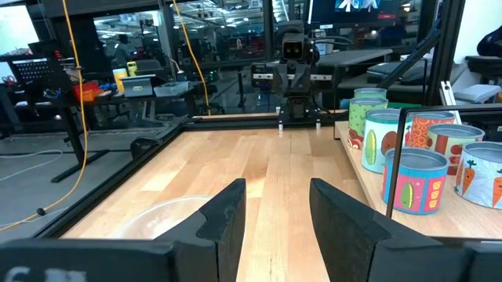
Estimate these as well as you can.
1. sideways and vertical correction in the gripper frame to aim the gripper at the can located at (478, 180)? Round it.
Move 25 cm right and 8 cm down.
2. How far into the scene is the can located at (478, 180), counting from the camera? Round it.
Estimated at 29 cm.
